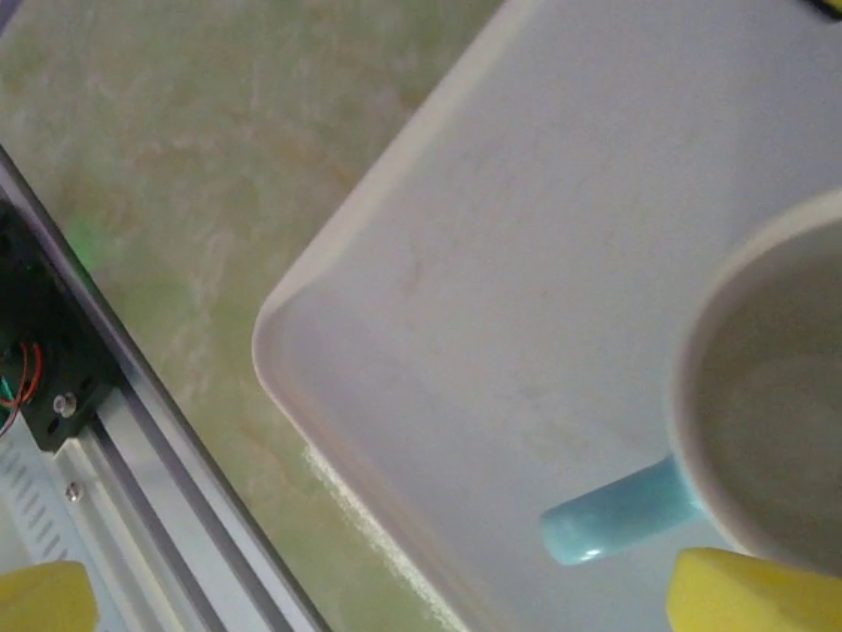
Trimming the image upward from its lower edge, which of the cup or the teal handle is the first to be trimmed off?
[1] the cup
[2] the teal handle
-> [2] the teal handle
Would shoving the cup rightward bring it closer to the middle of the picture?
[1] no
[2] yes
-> [1] no
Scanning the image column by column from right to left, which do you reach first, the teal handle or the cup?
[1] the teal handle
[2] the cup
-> [2] the cup
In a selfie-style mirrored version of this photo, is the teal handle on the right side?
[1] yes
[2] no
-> [2] no
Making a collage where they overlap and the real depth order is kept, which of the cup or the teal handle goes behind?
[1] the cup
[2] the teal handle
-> [1] the cup
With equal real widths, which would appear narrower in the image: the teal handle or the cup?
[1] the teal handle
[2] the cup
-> [2] the cup
